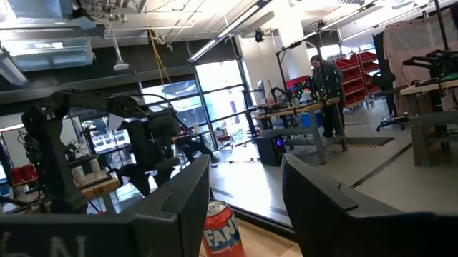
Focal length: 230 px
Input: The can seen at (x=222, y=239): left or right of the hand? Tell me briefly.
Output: From what I can see, left.
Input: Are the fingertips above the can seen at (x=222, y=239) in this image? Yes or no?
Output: Yes.
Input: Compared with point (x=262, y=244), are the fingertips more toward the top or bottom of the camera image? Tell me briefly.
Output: The fingertips are closer to the top edge than point (x=262, y=244).
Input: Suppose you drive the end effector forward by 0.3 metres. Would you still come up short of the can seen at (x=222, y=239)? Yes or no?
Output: no
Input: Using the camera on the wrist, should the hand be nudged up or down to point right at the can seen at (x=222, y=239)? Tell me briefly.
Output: Down in the wrist-cam view.
